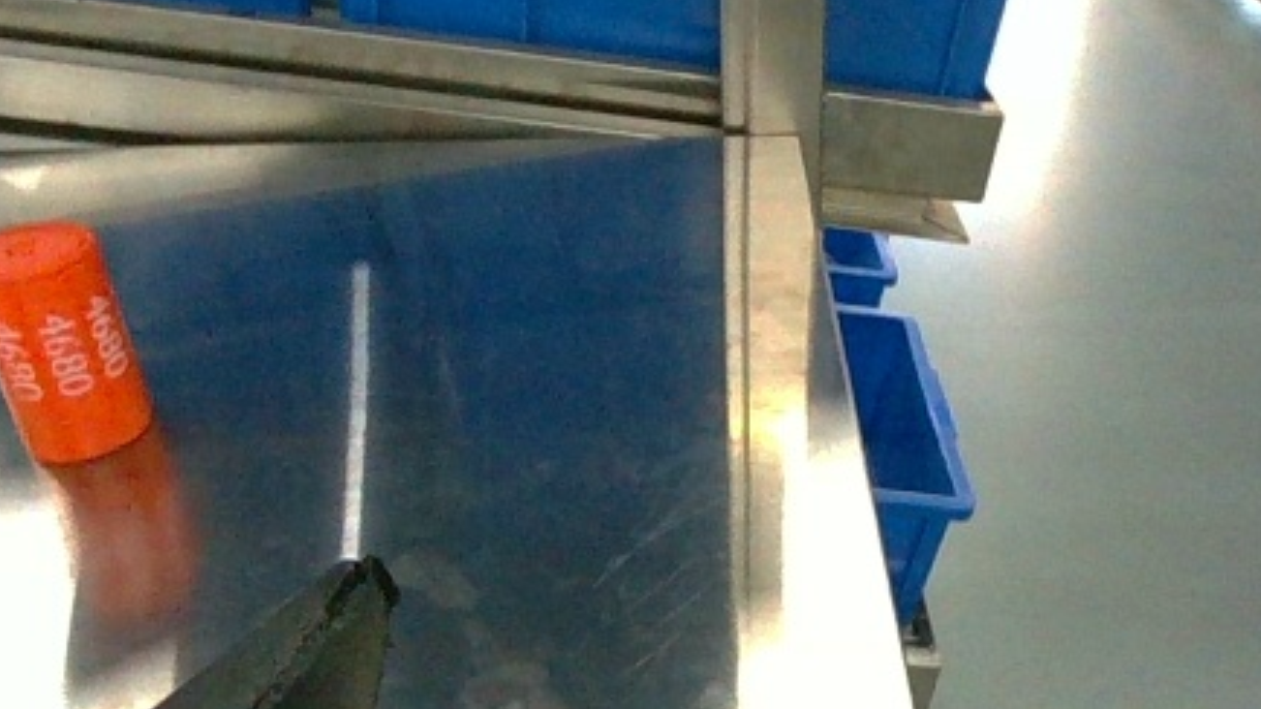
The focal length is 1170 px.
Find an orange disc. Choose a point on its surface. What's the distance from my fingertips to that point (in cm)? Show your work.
Where the fingertips would meet: pixel (848, 597), depth ~ 10.1 cm
Orange disc: pixel (39, 289), depth ~ 41.8 cm
Forward = object depth - fingertip depth = 41.8 - 10.1 = 31.7 cm
Right of the fingertips ~ -26.2 cm
Down from the fingertips ~ -3.9 cm
Distance = sqrt(forward**2 + right**2 + down**2) = sqrt(31.7**2 + (-26.2)**2 + (-3.9)**2) = 41.3 cm
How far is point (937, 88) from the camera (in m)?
0.823
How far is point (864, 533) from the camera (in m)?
0.420
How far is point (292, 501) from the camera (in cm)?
43.6
